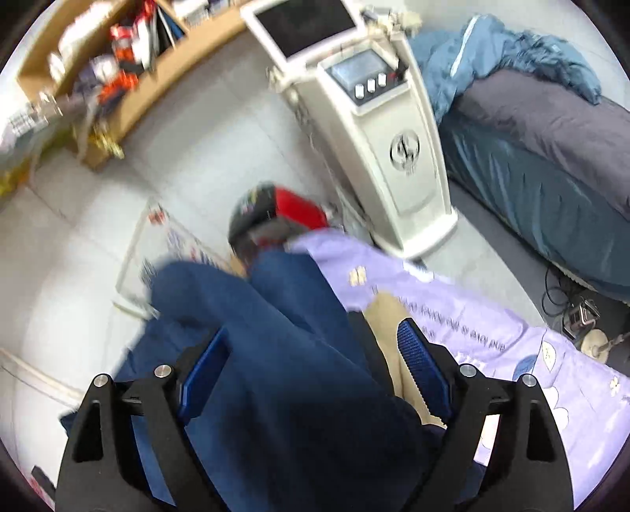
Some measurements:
[request] What is the true 3D distance from the screen at (358, 67) to the lilac printed sheet at (472, 327)?
a: 112.7 centimetres b: 75.8 centimetres
[reply] b
[request] Checking: how far is the lilac printed sheet at (472, 327) from my camera right now?
a: 68.3 centimetres b: 31.3 centimetres
[reply] b
[request] How far is point (435, 318) from me, looking through this camera?
a: 157.6 centimetres b: 95.8 centimetres c: 58.3 centimetres d: 35.4 centimetres
[reply] d
